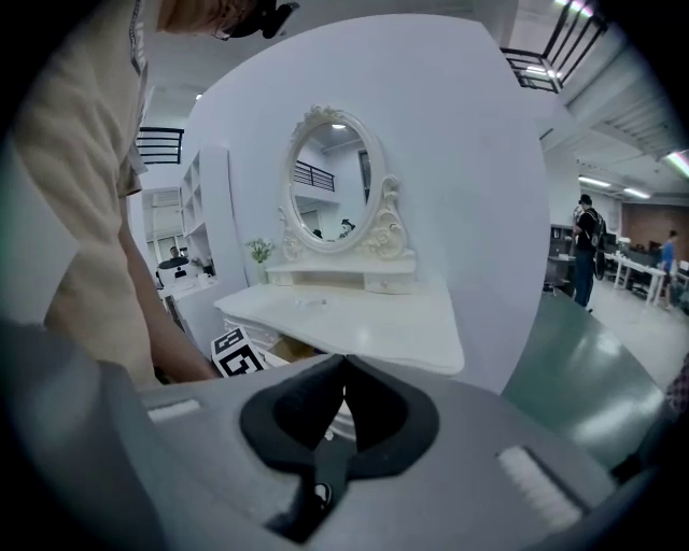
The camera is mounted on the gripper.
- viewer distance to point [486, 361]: 57 centimetres
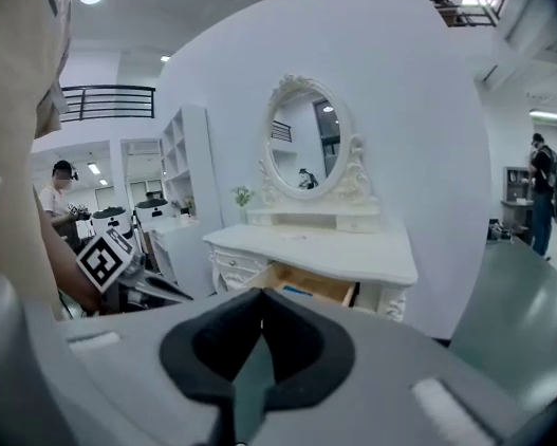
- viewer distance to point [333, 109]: 69 centimetres
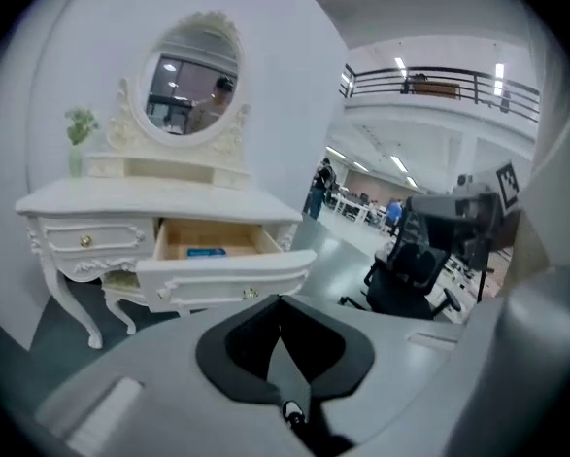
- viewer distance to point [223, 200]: 49 centimetres
